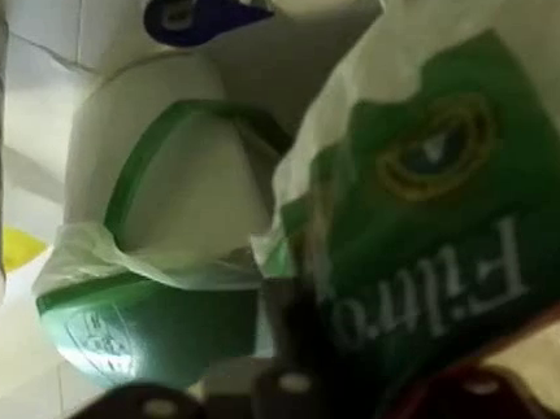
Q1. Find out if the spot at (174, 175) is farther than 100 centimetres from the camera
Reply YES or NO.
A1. NO.

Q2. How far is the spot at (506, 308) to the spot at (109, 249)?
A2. 50.1 centimetres.

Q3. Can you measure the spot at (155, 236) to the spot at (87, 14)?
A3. 20.3 centimetres.

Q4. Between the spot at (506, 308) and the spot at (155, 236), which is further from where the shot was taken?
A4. The spot at (155, 236).

